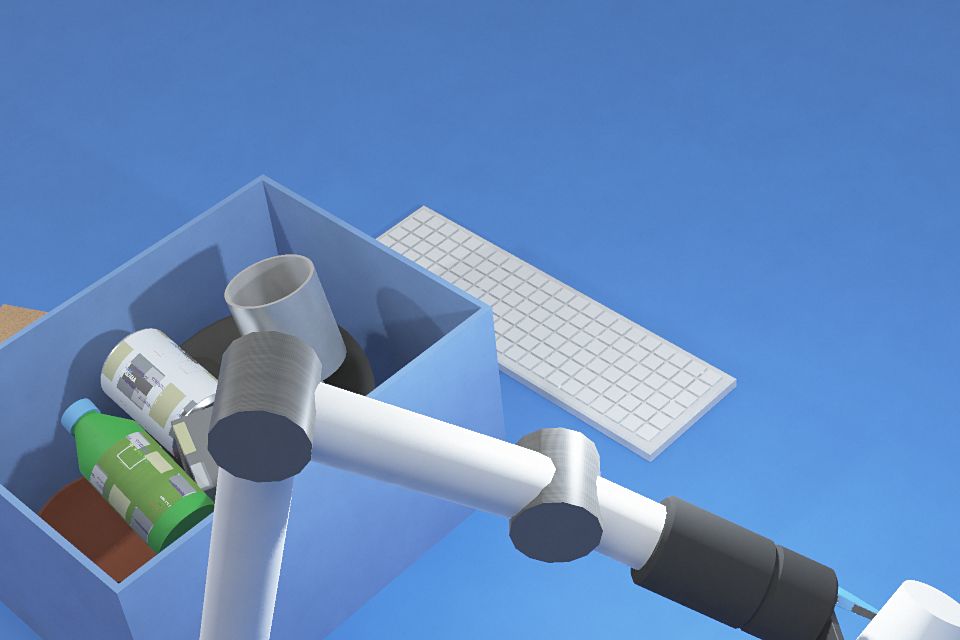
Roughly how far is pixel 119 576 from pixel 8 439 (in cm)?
15.8

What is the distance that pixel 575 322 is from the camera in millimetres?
1718

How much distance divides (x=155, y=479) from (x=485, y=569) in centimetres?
32.8

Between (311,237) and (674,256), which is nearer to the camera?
(311,237)

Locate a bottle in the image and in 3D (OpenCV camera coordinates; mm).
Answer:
[135,475], at (-272, 123, 1340)

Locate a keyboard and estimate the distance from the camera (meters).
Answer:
(569, 340), 1.703 meters

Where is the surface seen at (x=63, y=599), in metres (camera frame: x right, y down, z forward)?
(-0.335, 0.225, 1.366)

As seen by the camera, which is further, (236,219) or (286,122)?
(286,122)

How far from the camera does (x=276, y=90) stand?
209.9cm

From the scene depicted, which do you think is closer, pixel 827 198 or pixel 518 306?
pixel 518 306

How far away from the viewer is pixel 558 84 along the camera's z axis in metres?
2.059

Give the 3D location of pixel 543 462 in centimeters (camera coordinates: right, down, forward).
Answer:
(4.1, 9.2, 109.3)

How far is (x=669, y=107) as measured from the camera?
2.005 m

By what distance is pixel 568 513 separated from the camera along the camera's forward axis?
3.548 feet

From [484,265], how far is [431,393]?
0.387m

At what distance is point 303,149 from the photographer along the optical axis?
200.3cm

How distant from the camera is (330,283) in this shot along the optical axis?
161.5cm

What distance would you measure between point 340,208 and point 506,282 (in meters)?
0.249

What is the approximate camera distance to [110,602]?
1.269m
